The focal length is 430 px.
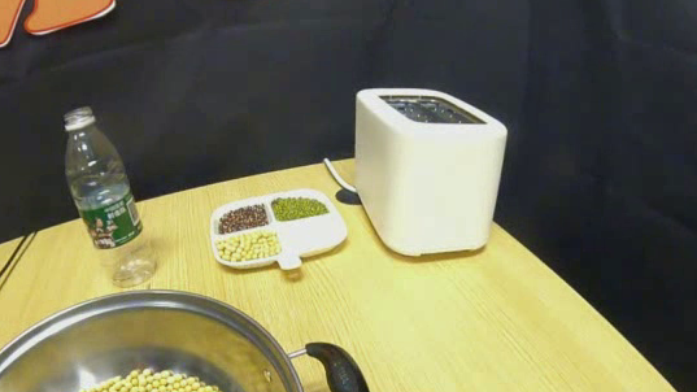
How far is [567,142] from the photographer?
0.739 m

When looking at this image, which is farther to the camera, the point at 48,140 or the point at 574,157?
the point at 574,157

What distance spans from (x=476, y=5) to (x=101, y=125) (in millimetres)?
712

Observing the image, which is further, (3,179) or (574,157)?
(574,157)

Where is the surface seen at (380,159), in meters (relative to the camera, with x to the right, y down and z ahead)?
(0.033, -0.044, 0.433)

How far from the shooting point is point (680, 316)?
50.7 centimetres

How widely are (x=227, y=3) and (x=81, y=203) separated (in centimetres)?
43.3

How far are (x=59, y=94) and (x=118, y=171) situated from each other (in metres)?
0.333

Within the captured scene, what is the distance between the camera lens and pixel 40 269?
457 mm

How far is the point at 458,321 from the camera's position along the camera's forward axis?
34.6cm

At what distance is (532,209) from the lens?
2.731ft

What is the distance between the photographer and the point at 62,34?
50.6cm

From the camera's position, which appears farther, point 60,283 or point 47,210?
point 47,210

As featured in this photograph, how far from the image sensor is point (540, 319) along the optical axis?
1.121 ft

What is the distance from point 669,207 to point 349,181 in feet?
1.754

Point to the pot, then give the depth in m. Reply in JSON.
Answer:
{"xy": [110, 335], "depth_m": 0.279}

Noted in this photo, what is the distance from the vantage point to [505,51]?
0.787 metres

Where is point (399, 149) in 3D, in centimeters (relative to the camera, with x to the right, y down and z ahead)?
(4.6, -4.9, 38.2)
